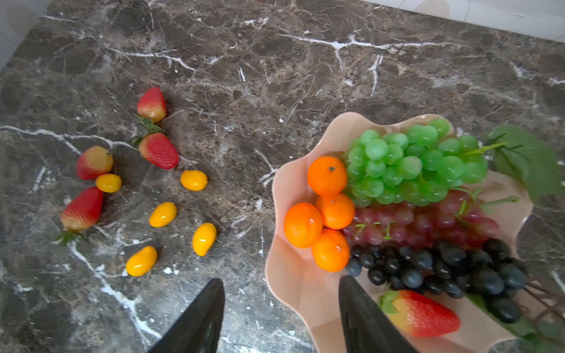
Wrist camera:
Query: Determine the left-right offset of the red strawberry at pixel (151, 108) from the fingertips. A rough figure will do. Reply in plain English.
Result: My estimate is 19 centimeters to the left.
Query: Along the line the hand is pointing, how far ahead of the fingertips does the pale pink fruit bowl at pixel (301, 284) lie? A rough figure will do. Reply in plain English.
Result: About 8 centimeters.
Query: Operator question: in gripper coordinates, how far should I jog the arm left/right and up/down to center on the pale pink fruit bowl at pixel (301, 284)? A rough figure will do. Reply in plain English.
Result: Move 2 centimeters to the right and 10 centimeters down.
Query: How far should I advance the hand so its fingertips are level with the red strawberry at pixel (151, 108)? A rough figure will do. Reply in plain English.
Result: 25 centimeters along the approach axis.
